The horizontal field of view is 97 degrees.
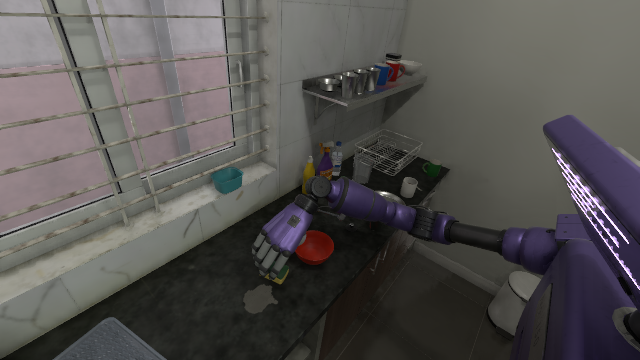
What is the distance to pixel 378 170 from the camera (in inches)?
73.57

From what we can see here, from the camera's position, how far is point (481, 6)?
1.531m

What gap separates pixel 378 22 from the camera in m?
1.588

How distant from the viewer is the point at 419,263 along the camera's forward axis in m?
2.311

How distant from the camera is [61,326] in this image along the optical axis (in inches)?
34.79

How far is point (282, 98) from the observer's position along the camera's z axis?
4.085ft

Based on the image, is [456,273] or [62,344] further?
[456,273]

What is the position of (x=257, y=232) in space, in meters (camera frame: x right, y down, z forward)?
(-0.285, 0.240, 1.298)

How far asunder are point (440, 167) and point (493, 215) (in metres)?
0.513

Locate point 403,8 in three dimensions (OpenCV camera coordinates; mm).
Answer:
(511, -1049, 1738)

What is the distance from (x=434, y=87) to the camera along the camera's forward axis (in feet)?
6.028

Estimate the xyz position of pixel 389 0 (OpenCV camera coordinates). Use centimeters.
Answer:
(38.7, -100.0, 158.4)

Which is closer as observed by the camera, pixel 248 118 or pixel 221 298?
pixel 221 298

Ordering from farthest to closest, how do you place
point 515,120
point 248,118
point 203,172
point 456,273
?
point 456,273 → point 515,120 → point 248,118 → point 203,172

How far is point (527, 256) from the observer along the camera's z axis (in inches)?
31.06

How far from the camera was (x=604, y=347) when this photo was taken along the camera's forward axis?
1.275 feet

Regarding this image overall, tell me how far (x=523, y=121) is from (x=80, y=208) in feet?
6.844

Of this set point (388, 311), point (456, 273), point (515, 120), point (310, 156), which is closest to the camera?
point (310, 156)

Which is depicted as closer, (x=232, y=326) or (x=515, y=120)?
(x=232, y=326)

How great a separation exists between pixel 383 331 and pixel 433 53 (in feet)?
5.826

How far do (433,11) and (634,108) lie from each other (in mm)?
1092

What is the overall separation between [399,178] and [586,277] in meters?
1.326

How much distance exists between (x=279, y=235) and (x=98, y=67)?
687mm
